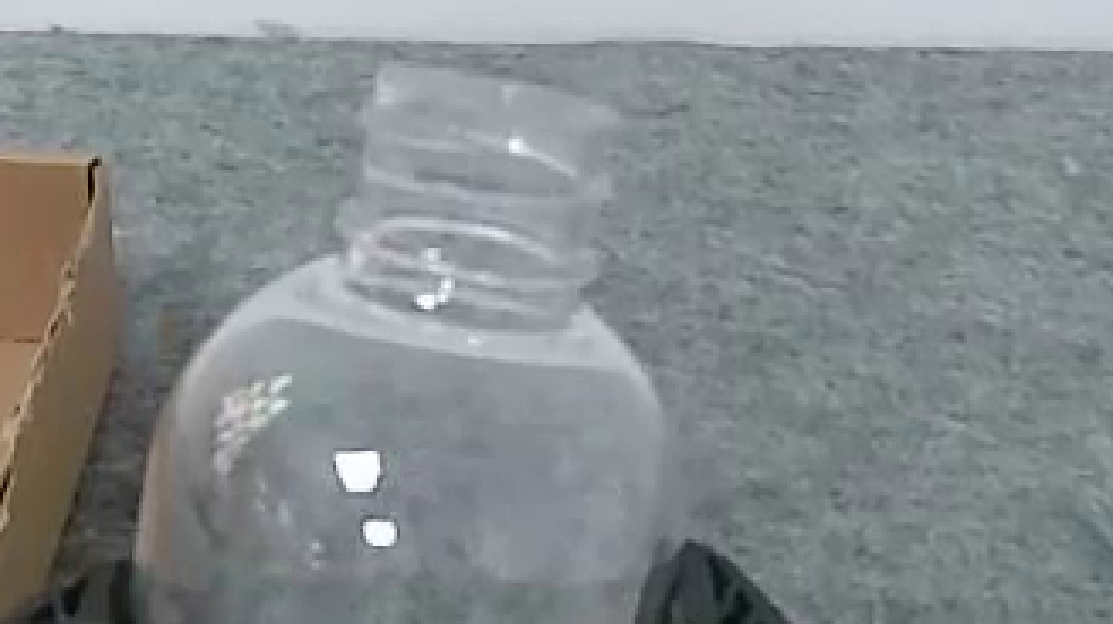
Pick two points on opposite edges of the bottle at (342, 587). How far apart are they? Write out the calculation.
Real span ≈ 4.0 cm
Edges: (142, 566), (628, 617)
Apparent span = sqrt((628 - 142)^2 + (617 - 566)^2) = 489 px
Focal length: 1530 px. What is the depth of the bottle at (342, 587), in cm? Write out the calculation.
Distance from the camera = focal length * real span / apparent span = 1530 * 4.0 / 489 = 12.5 cm
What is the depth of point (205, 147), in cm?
43.9
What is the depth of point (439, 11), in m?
0.493
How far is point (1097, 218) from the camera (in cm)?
42.8
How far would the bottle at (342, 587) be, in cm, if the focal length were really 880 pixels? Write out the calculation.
Distance from the camera = focal length * real span / apparent span = 880 * 4.0 / 489 = 7.2 cm
